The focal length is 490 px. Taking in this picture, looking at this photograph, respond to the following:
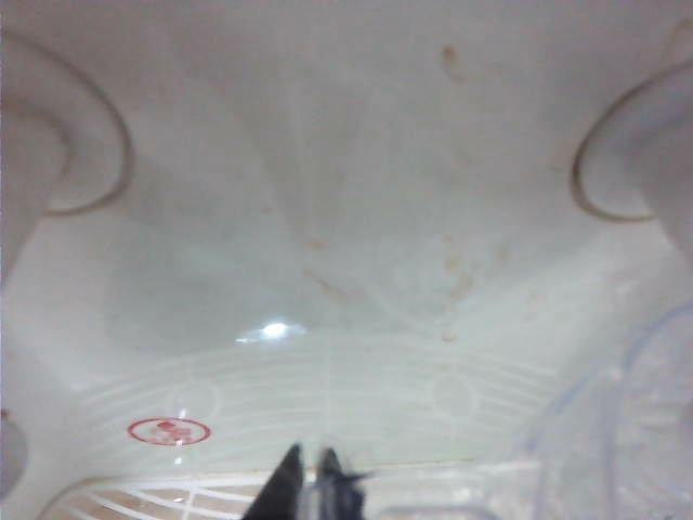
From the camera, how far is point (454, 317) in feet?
0.389

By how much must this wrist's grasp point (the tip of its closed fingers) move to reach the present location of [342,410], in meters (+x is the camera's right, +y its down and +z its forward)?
(0.005, 0.010, 0.062)

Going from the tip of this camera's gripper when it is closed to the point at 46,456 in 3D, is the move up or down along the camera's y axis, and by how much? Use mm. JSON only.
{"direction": "down", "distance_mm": 28}

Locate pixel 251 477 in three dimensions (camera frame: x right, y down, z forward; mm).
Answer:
(-42, 88, 201)

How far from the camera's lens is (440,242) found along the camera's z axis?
0.315 feet

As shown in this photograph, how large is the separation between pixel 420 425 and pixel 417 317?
0.231 feet

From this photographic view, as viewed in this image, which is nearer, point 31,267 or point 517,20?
point 517,20

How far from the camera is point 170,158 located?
76mm

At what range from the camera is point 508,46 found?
6.6 cm

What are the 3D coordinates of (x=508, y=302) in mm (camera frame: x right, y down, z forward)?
(36, 10, 115)

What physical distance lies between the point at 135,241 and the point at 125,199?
0.033 feet

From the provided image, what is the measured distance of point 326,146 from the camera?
0.252 feet

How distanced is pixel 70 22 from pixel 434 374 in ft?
0.386

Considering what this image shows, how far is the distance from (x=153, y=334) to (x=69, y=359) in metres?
0.024

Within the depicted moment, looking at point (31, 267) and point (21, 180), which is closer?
point (21, 180)

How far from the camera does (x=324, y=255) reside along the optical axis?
0.317 ft

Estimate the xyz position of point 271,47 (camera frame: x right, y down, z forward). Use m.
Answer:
(-0.011, -0.028, 0.064)

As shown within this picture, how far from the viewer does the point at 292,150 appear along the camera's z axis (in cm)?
7.7

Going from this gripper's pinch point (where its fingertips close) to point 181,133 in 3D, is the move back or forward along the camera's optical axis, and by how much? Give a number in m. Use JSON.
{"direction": "back", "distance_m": 0.022}

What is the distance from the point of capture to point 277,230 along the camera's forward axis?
90 mm

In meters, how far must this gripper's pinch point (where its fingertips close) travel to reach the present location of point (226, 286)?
0.038

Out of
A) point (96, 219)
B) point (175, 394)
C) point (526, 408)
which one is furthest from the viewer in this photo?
point (526, 408)

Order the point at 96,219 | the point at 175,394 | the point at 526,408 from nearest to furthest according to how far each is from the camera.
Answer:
the point at 96,219
the point at 175,394
the point at 526,408

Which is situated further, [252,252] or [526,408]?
[526,408]

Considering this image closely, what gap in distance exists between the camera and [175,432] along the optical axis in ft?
0.527

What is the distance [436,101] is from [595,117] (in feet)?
0.082
